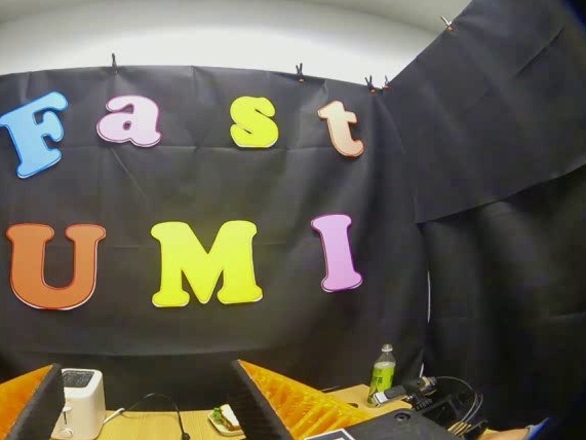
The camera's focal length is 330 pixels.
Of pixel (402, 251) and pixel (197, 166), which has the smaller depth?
pixel (197, 166)
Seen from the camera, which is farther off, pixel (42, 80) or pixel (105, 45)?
pixel (105, 45)
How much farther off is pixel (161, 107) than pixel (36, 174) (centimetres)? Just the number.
28.6
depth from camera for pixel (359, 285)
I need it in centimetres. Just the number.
116.7
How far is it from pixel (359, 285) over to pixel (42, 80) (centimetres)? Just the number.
151.6
